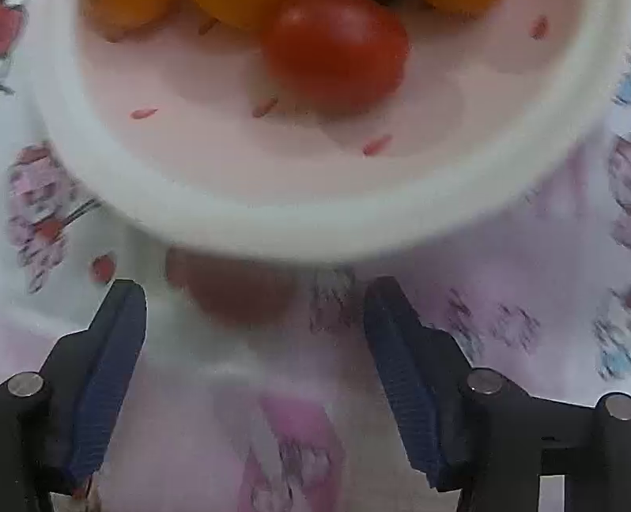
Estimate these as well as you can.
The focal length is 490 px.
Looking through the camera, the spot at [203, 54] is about 5.7 in away.
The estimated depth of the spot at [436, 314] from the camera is 4.7 in.
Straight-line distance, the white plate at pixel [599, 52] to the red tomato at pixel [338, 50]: 2.6 in.
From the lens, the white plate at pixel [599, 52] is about 3.8 in away.
